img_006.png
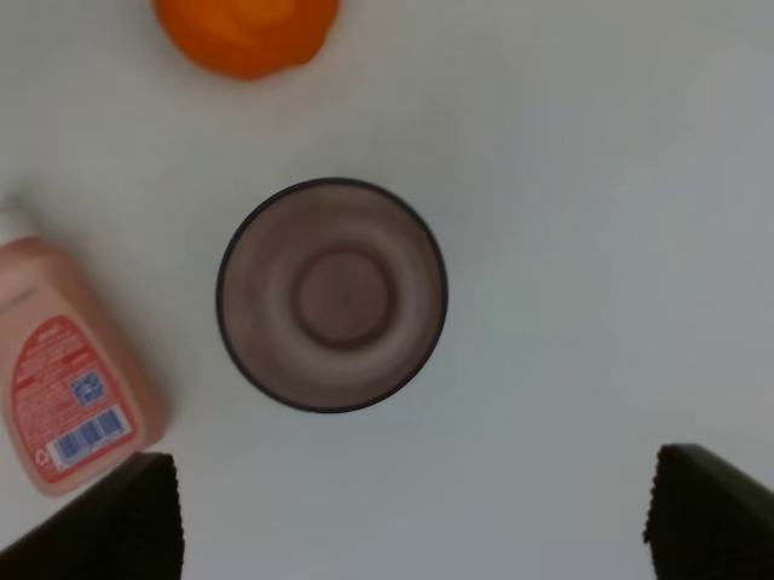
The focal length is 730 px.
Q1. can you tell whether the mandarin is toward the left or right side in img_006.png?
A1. Left

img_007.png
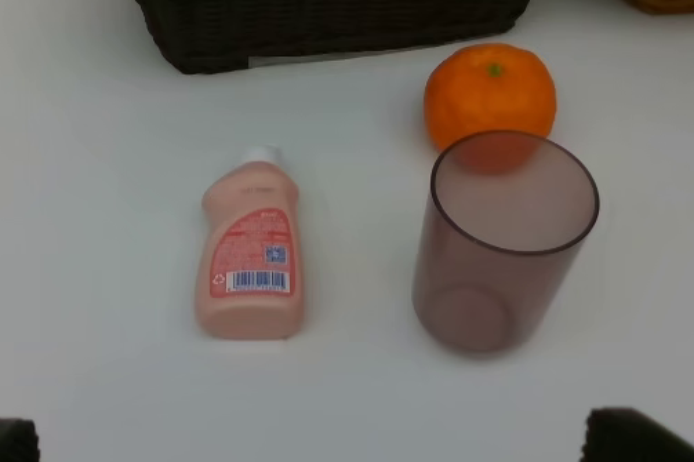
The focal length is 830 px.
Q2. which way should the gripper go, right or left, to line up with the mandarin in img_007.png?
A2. Right

